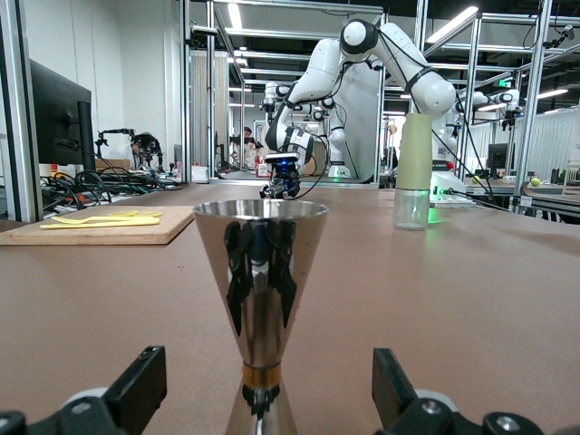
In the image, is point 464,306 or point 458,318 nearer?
point 458,318

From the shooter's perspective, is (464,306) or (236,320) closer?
(236,320)

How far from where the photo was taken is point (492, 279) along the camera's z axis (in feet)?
1.376

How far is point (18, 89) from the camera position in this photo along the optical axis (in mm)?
589

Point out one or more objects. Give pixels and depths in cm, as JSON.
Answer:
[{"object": "measuring cup", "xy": [261, 272], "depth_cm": 11.3}]

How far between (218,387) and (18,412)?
11.8 cm

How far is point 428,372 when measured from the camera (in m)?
0.226

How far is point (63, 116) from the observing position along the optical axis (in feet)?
4.027

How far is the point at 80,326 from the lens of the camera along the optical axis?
273 millimetres

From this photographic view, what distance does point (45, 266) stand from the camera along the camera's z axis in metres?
0.416

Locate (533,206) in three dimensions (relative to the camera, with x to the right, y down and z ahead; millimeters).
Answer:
(1232, -79, 1783)

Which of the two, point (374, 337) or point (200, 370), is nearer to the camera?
point (200, 370)

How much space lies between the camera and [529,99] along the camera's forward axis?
5.853 feet

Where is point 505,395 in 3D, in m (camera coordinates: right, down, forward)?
(0.125, 0.103, 0.205)

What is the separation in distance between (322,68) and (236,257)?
1261 mm

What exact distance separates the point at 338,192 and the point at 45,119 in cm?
113.8

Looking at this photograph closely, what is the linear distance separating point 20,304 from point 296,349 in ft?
0.829

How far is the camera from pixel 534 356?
249mm
